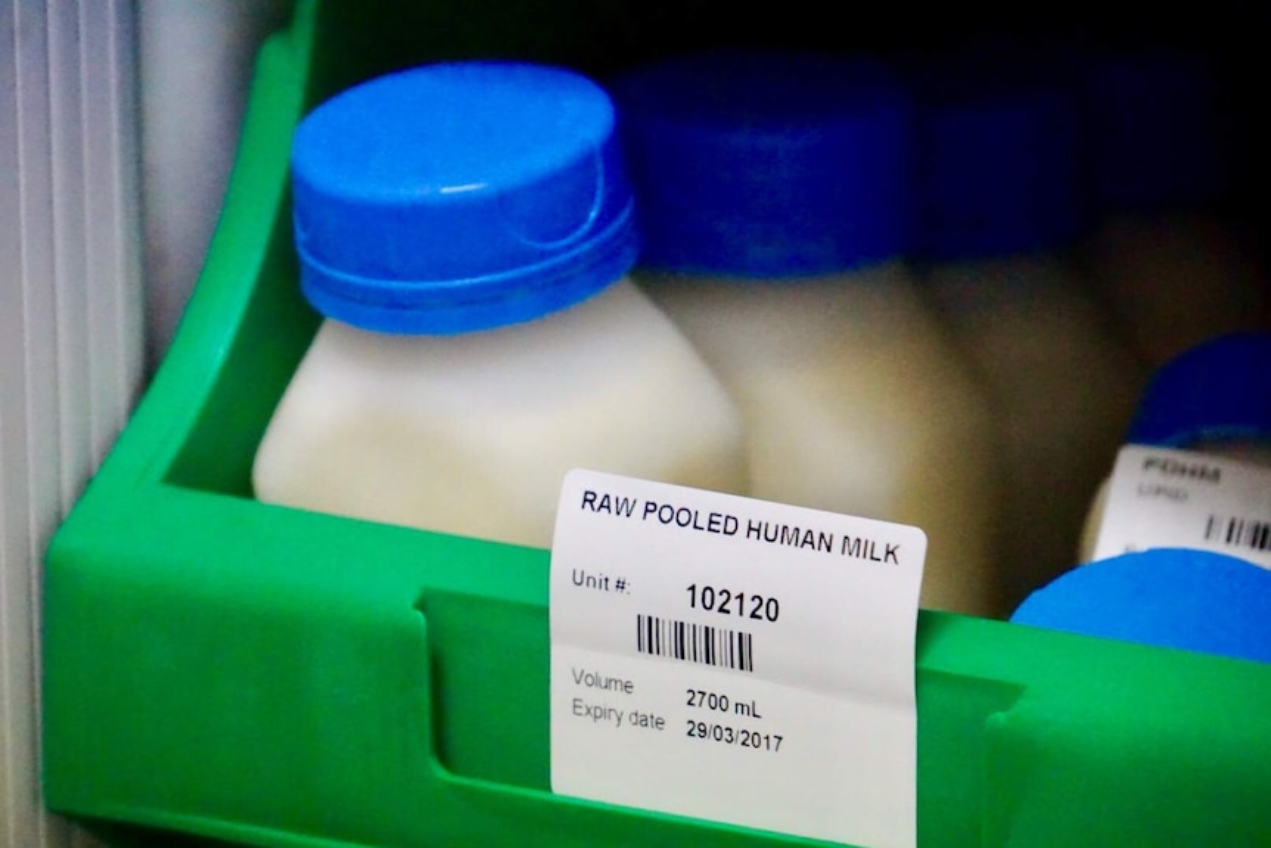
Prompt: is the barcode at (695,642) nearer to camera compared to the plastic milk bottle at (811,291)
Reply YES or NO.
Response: YES.

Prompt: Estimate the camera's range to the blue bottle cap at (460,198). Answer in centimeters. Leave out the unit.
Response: 25.9

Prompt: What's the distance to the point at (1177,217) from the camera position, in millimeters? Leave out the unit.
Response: 331

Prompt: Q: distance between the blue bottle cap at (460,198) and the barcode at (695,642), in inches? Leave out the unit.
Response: 2.4

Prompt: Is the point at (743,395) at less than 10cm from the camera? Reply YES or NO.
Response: NO.

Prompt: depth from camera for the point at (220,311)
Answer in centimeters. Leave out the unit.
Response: 29.5

